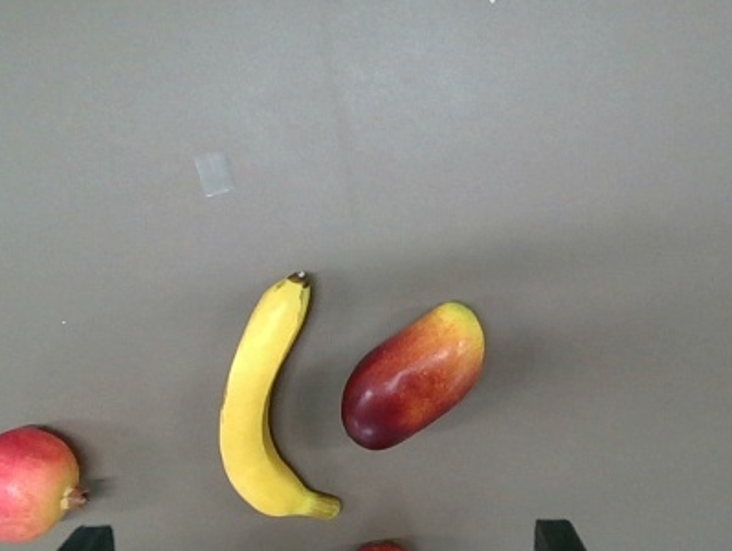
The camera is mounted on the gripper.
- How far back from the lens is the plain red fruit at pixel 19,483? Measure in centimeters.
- 49.3 cm.
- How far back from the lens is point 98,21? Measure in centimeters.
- 49.8 cm.
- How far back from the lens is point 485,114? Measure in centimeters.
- 50.0 cm.
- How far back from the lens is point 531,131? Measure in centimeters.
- 50.0 cm.
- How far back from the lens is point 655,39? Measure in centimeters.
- 48.7 cm.
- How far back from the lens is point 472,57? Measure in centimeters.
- 49.3 cm.
